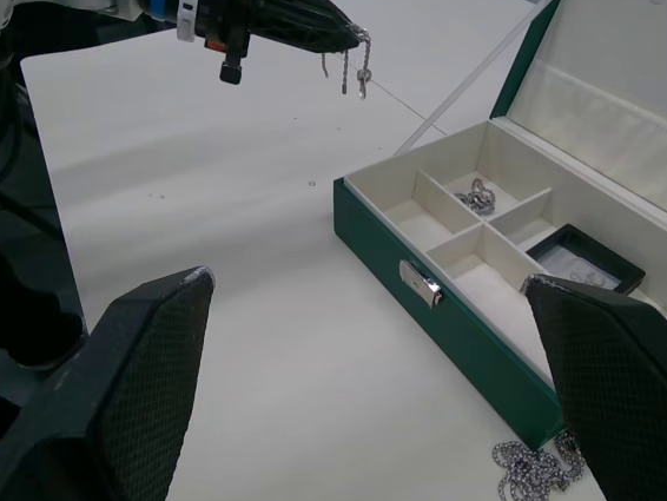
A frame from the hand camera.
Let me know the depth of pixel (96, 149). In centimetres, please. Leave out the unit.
49.4
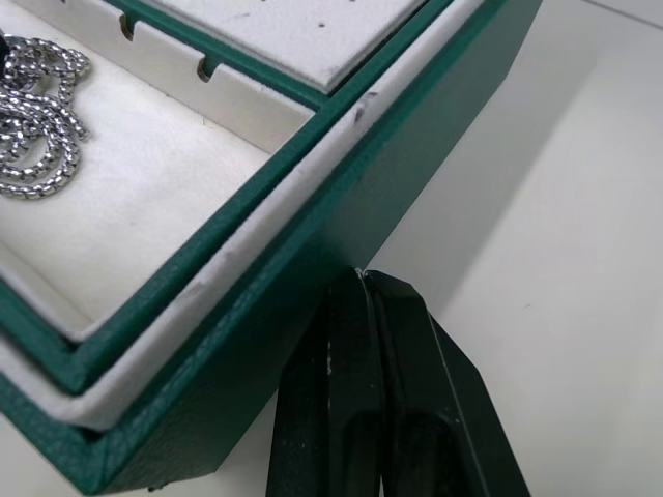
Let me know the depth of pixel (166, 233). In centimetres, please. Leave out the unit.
11.8
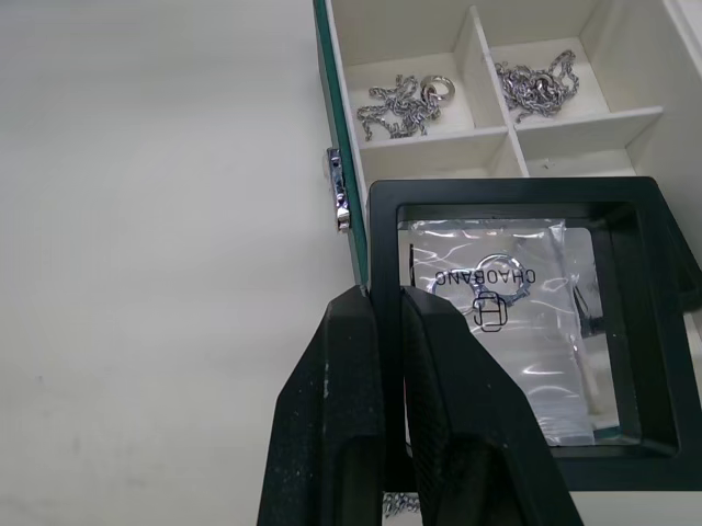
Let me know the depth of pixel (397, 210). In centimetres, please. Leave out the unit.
10.5
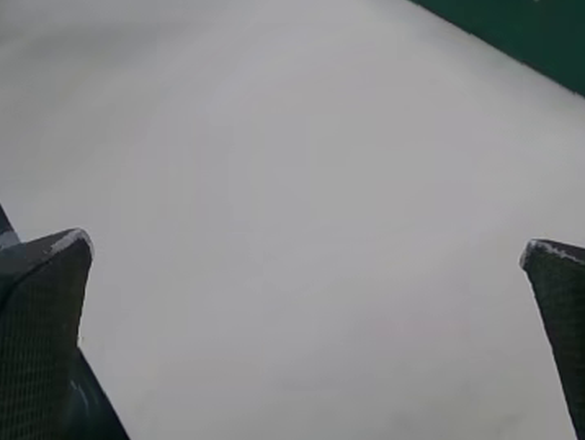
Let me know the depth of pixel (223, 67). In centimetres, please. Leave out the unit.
29.9
